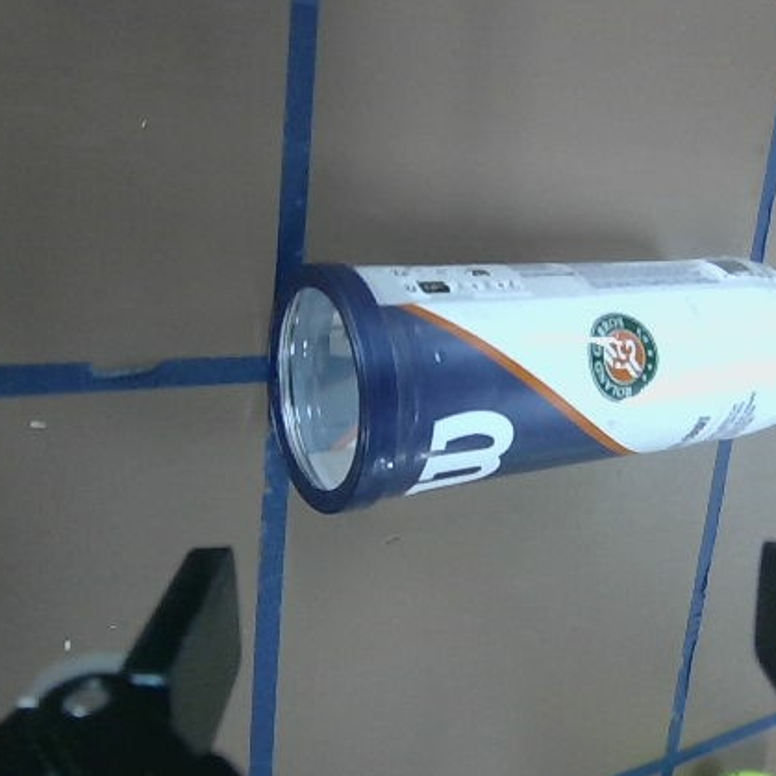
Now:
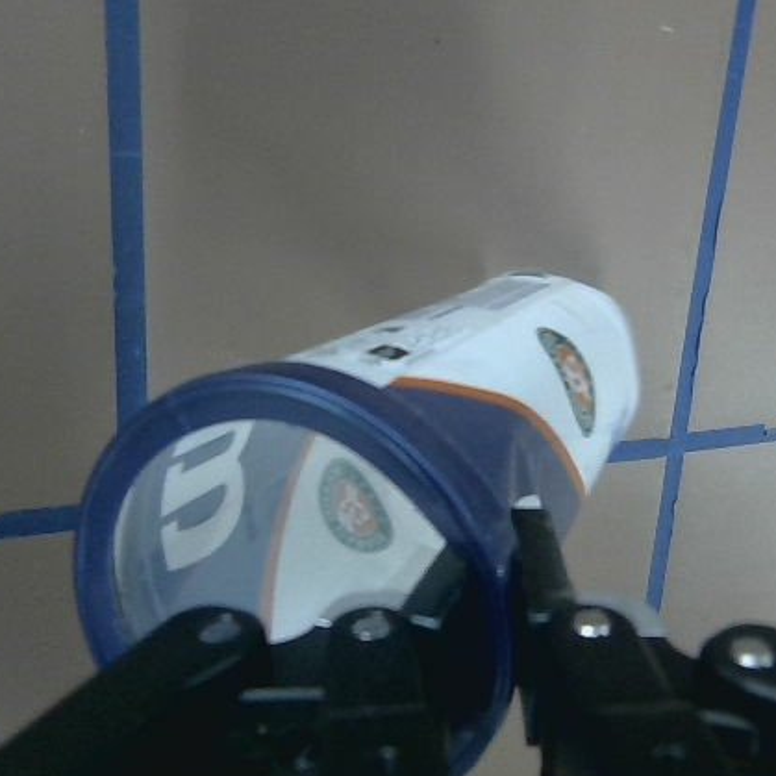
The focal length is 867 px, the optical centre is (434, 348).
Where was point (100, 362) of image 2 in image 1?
[265, 211]
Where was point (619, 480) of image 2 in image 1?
hidden
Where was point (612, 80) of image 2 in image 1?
out of view
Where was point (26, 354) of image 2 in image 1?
[200, 196]
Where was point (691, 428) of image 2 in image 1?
hidden
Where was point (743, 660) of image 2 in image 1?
on the gripper
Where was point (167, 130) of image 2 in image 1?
out of view
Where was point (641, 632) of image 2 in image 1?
on the gripper
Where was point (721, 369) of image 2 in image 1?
out of view
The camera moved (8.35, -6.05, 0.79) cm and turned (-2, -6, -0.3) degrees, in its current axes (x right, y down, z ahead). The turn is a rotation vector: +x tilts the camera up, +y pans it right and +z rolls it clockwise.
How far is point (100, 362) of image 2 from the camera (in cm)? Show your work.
Same point in image 1: (265, 211)
Lens distortion: small
Corrected for the turn = (265, 211) rotated by (2, 6, 0.3) degrees = (358, 181)
Disparity in x = 358 - 100 = 258 px
Pixels from centre = 358 - 434 = -76 px
Depth = (focal length * move right - pixels from centre * move ahead) / disparity = (867 * 8.35 - (-76) * 0.79) / 258 = (7239.45 - (-60.04)) / 258 = 7299.49 / 258 = 28.3 cm
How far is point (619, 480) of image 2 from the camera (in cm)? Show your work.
Same point in image 1: hidden, so can't triangulate
Estimated depth ≈ 39.4 cm
